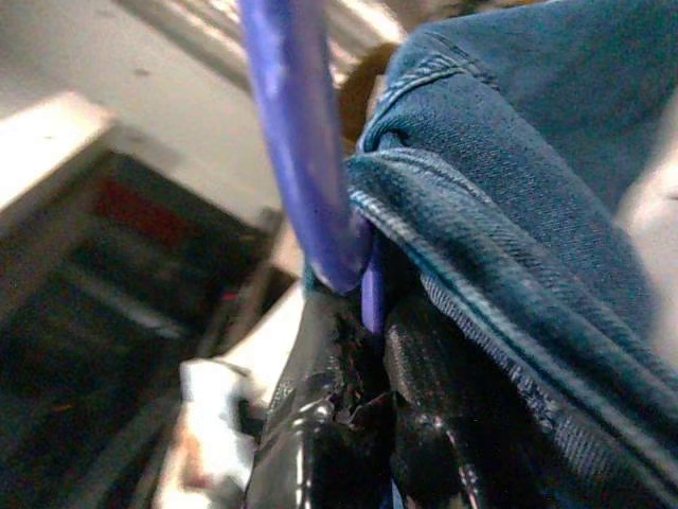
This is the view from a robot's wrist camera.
From where this photo was taken, how far away is the surface at (x=398, y=102)?
10.3cm

How far off is the surface at (x=498, y=327) from whoever took this picture?
6.1cm

Depth reading at the surface at (x=326, y=327)?
6.9cm

Of the surface at (x=558, y=222) and the surface at (x=303, y=46), which is a longer way from the camera?
the surface at (x=558, y=222)

